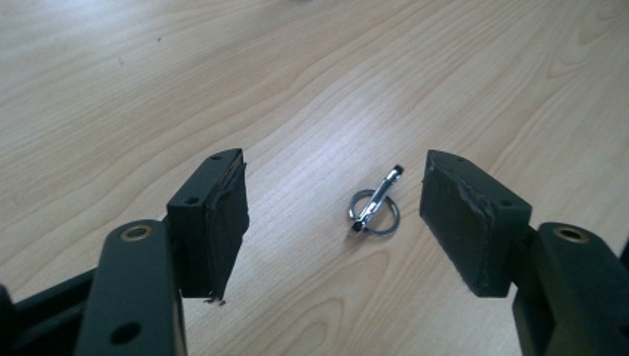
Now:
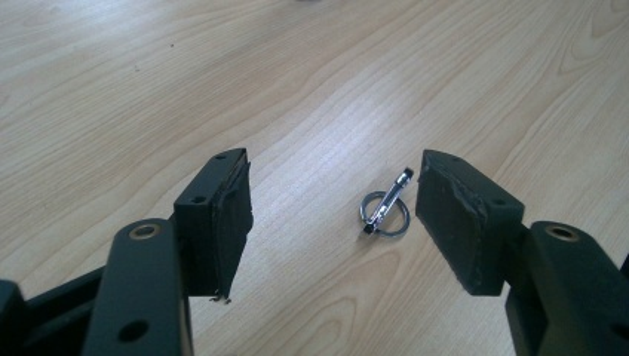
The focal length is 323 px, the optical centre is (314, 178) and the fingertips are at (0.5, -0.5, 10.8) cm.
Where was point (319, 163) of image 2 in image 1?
[307, 161]
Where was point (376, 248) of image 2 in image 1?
[364, 247]
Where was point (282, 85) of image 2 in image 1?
[271, 81]
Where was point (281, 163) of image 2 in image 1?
[268, 160]
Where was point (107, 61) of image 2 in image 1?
[90, 53]
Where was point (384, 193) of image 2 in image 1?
[374, 191]
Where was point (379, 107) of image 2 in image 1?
[369, 106]
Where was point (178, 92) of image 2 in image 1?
[163, 86]
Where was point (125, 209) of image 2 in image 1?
[102, 204]
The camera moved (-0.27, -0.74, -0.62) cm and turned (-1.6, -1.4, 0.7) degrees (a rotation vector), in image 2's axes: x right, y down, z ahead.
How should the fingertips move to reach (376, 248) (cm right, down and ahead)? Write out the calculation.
Same point in image 1: (364, 247)
Lens distortion: small
Corrected for the turn = (364, 247) rotated by (1.6, 1.4, -0.7) degrees = (373, 237)
Parallax in y = 237 - 248 = -11 px
Pixels from centre = 237 - 178 = 59 px
Depth = (focal length * move down - pixels from centre * move ahead) / parallax = (323 * (-0.74) - 59 * (-0.62)) / (-11) = (-239.02 - (-36.58)) / (-11) = -202.44 / (-11) = 18.4 cm
Right of the camera = (x - centre x) * depth / focal length = (376 - 314) * 18.4 / 323 = 3.5 cm
Down from the camera = (y - centre y) * depth / focal length = (248 - 178) * 18.4 / 323 = 4.0 cm
From the fingertips = (right, down, depth) - fingertips = (3.5, 4.0, 18.4) - (0.5, -0.5, 10.8) = (3.0, 4.5, 7.6) cm
Would closing now pinch that exact spot? no
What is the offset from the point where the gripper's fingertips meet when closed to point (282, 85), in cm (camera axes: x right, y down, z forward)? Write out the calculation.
Same point in image 1: (271, 81)
Lens distortion: small
Corrected for the turn = (271, 81) rotated by (1.6, 1.4, -0.7) degrees = (277, 72)
Parallax in y = 72 - 85 = -13 px
Pixels from centre = 72 - 178 = -106 px
Depth = (focal length * move down - pixels from centre * move ahead) / parallax = (323 * (-0.74) - (-106) * (-0.62)) / (-13) = (-239.02 - 65.72) / (-13) = -304.74 / (-13) = 23.4 cm
Right of the camera = (x - centre x) * depth / focal length = (282 - 314) * 23.4 / 323 = -2.3 cm
Down from the camera = (y - centre y) * depth / focal length = (85 - 178) * 23.4 / 323 = -6.7 cm
From the fingertips = (right, down, depth) - fingertips = (-2.3, -6.7, 23.4) - (0.5, -0.5, 10.8) = (-2.8, -6.2, 12.6) cm
Would closing now pinch that exact spot? no
